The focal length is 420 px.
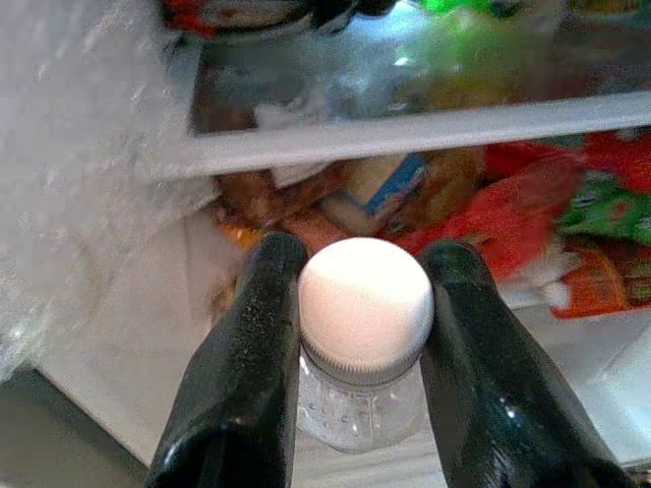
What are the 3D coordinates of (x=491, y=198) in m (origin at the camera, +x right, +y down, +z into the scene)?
(0.156, -0.042, 0.393)

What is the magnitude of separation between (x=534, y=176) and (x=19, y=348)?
39.7 centimetres

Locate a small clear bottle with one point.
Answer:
[360, 406]

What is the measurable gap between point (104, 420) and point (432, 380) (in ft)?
0.830

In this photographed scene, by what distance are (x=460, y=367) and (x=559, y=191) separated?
1.238 ft

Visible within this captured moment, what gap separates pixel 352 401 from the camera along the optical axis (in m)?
0.098

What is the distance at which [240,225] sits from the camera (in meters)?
0.380

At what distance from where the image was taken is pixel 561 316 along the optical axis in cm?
41.0

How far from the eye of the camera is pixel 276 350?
0.063 meters

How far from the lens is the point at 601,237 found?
1.329 feet

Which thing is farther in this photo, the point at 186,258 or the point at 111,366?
the point at 186,258

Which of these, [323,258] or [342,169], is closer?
[323,258]

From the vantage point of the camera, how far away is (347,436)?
110 mm

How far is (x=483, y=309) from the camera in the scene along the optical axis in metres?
0.072

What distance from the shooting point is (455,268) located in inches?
3.33

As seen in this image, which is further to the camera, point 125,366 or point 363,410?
point 125,366

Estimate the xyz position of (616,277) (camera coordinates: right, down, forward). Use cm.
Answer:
(28.7, 3.4, 40.8)

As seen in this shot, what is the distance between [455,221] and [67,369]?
0.342 meters
